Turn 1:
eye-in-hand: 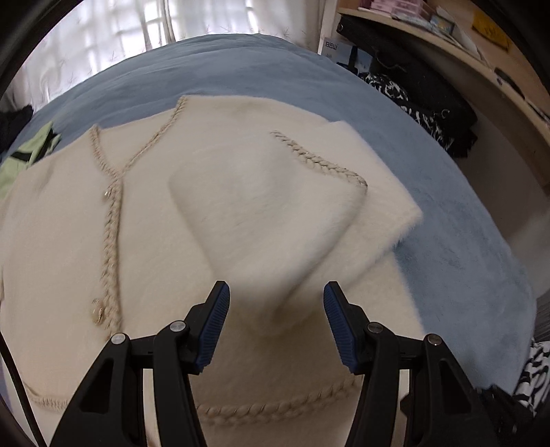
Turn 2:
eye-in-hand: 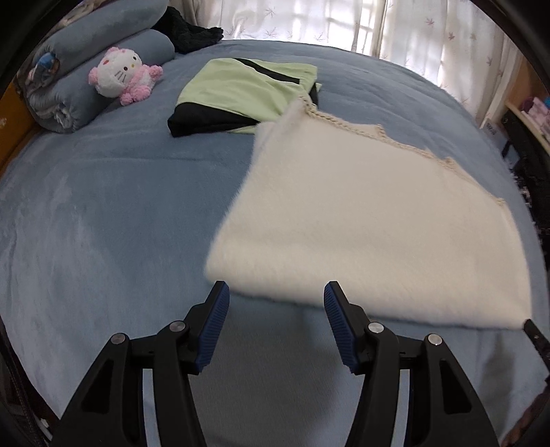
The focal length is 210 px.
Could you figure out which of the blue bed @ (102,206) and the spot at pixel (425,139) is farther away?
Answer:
spot at pixel (425,139)
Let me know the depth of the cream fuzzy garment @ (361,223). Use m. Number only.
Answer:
0.210
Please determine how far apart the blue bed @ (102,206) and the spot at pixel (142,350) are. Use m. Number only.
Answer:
0.274
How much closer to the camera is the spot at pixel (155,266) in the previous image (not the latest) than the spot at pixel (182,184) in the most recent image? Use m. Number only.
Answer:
0.103
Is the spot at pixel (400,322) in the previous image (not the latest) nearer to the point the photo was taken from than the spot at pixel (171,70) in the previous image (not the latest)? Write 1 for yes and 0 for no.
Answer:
1
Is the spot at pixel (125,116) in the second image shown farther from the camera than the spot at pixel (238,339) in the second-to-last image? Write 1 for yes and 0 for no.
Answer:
1
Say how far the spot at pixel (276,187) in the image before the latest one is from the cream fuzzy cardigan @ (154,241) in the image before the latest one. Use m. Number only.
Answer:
0.115
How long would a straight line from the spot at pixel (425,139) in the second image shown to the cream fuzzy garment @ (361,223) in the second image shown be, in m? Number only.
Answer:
0.361
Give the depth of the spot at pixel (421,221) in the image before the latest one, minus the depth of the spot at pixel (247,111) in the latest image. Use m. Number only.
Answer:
-0.106
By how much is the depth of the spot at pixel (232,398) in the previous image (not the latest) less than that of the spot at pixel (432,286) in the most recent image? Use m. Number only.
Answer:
0.062
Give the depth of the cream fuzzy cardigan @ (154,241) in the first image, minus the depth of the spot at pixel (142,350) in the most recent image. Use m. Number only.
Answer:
0.104
